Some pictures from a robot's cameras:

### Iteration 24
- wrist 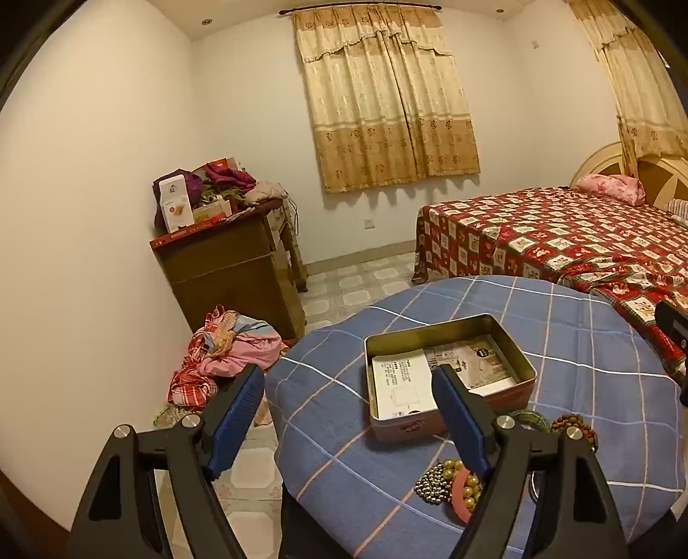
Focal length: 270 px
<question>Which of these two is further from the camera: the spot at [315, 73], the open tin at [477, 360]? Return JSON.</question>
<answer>{"estimate": "spot at [315, 73]"}</answer>

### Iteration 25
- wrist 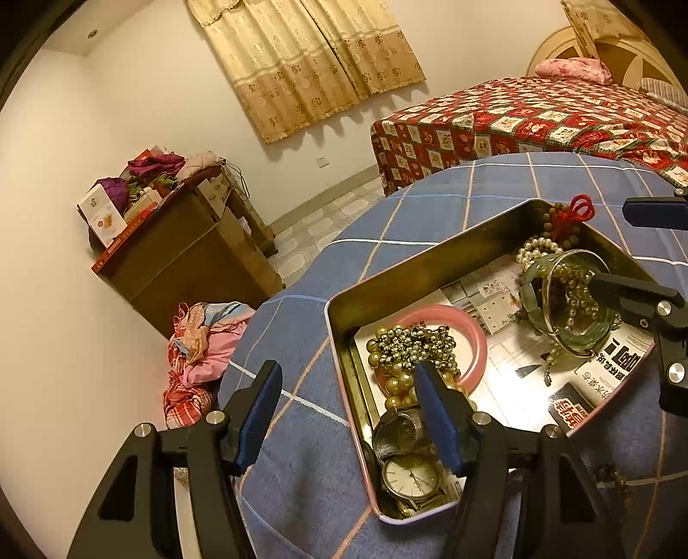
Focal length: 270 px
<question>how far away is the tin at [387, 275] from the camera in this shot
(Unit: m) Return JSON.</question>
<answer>{"estimate_m": 0.19}</answer>
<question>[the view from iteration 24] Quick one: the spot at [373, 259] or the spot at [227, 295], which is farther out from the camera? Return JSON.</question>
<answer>{"estimate": "spot at [373, 259]"}</answer>
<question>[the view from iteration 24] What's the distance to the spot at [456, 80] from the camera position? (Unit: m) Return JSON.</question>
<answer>{"estimate_m": 1.74}</answer>
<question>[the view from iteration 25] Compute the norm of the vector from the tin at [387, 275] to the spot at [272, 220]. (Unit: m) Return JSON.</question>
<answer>{"estimate_m": 2.18}</answer>
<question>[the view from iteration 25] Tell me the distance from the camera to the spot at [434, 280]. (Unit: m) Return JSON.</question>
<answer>{"estimate_m": 0.20}</answer>
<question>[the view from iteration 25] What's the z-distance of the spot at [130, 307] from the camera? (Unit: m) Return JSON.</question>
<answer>{"estimate_m": 0.92}</answer>
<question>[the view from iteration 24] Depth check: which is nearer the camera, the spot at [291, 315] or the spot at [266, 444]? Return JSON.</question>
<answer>{"estimate": "spot at [266, 444]"}</answer>
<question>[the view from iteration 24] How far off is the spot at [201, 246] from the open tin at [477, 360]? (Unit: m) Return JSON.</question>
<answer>{"estimate_m": 1.21}</answer>
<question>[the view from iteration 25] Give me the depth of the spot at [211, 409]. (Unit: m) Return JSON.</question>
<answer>{"estimate_m": 0.84}</answer>
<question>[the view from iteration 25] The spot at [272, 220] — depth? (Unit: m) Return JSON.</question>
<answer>{"estimate_m": 2.16}</answer>
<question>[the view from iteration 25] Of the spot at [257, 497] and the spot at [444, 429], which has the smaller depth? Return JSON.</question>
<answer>{"estimate": "spot at [444, 429]"}</answer>
